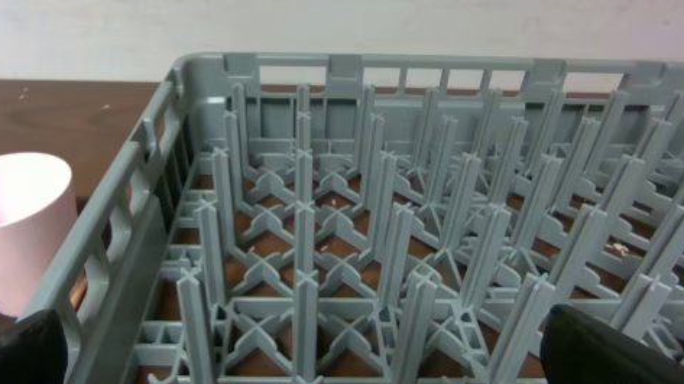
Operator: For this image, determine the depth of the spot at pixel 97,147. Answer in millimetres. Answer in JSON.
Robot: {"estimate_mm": 455}
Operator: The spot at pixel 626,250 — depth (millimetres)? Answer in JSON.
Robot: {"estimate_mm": 362}
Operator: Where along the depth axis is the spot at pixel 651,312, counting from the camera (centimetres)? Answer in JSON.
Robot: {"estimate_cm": 22.7}
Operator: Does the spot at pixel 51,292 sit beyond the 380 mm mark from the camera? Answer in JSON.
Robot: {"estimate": false}
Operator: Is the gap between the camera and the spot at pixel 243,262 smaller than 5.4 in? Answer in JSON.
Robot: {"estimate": false}
